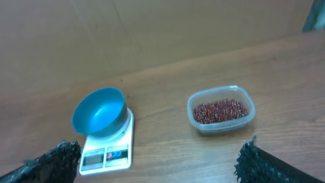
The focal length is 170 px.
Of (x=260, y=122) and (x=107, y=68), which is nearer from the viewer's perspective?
(x=260, y=122)

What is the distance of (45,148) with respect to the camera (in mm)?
571

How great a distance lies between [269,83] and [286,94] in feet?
0.194

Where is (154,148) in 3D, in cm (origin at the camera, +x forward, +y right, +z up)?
(46.3, -1.8, -16.2)

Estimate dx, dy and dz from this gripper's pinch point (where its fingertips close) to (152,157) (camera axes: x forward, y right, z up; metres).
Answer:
(0.351, -0.023, -0.146)

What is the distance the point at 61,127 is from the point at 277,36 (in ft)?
3.015

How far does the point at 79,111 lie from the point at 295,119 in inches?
23.86

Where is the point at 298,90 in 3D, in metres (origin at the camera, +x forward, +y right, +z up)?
(0.469, 0.393, 0.000)

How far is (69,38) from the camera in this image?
25.29 inches

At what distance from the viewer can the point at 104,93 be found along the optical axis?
0.549 metres

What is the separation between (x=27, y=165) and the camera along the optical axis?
0.063 metres

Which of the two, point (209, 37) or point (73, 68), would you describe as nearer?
point (209, 37)

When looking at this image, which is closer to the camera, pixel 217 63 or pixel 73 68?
pixel 217 63

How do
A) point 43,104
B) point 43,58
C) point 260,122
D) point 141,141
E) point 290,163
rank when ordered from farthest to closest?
point 43,104, point 43,58, point 141,141, point 260,122, point 290,163

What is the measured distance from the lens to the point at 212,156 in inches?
16.02

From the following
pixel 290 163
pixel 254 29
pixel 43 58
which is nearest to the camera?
pixel 290 163

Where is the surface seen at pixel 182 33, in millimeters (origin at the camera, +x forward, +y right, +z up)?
(642, 84, 222)

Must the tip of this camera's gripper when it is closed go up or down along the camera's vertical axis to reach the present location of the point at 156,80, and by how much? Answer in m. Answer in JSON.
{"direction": "up", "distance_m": 0.073}

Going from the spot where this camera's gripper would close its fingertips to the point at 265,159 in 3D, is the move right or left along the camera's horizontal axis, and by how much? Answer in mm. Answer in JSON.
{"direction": "right", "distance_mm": 49}

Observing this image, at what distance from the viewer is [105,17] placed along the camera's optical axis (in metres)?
0.591

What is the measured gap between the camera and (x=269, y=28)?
63.4 cm

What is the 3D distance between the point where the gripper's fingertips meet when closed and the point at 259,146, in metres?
0.396

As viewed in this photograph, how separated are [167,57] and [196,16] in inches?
7.80

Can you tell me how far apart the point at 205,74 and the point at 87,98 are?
42.1 centimetres

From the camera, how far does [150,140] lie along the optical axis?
0.484 m

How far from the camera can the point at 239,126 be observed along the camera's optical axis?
385 millimetres

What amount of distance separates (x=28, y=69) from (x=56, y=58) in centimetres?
16.1
